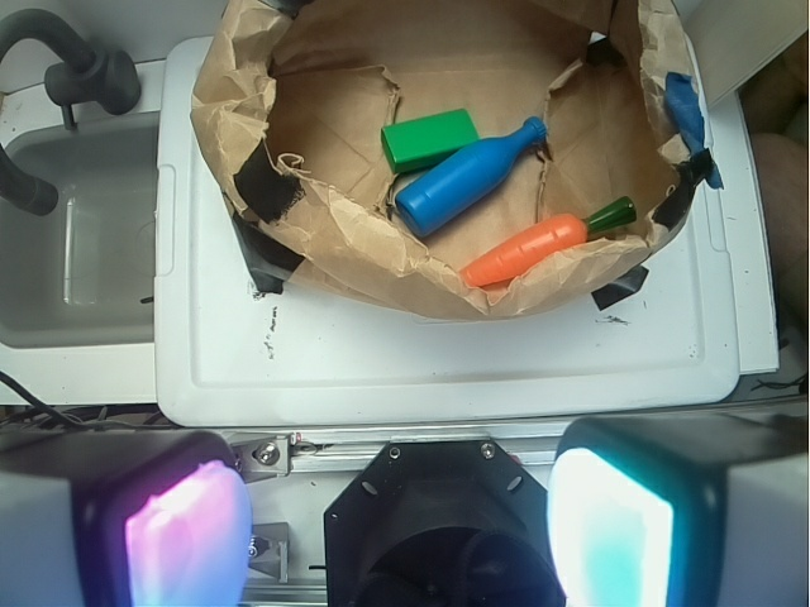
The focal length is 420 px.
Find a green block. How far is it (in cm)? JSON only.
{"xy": [429, 137], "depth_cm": 27.4}
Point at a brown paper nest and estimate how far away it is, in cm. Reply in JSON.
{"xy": [380, 261], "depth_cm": 17.0}
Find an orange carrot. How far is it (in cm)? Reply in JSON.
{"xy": [530, 249], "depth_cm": 26.0}
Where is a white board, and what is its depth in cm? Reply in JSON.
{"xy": [418, 362], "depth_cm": 28.6}
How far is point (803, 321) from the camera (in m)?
0.283
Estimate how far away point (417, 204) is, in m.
0.258
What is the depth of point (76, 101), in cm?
31.5
